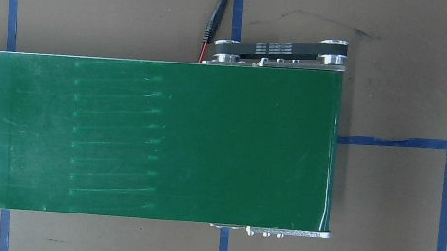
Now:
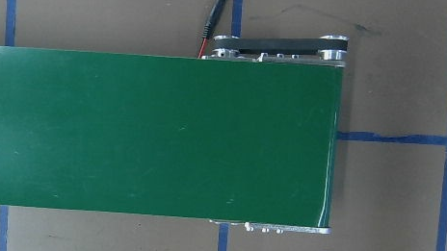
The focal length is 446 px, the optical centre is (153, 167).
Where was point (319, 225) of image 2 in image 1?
[320, 229]
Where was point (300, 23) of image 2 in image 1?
[300, 28]
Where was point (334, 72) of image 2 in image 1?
[334, 77]
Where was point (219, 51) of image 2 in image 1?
[219, 56]
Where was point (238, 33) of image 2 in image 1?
[238, 38]
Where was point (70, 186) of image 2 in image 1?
[72, 190]
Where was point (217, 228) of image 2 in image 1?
[217, 232]
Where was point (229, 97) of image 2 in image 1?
[230, 102]
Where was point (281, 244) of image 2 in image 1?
[282, 248]
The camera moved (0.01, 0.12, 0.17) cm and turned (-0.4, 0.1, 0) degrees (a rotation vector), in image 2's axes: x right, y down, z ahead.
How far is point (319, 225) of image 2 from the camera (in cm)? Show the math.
In image 1: (320, 229)
Lens distortion: small
Without the rotation = (320, 229) rotated by (0.4, -0.1, 0) degrees = (319, 226)
Shift in y = 226 − 225 = 1 px, too small to triangulate
Estimated depth ≈ 41.6 cm
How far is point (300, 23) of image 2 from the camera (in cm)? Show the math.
In image 1: (300, 28)
Lens distortion: small
Without the rotation = (300, 28) rotated by (0.4, -0.1, 0) degrees = (299, 25)
Shift in y = 25 − 23 = 2 px, too small to triangulate
Estimated depth ≈ 47.2 cm
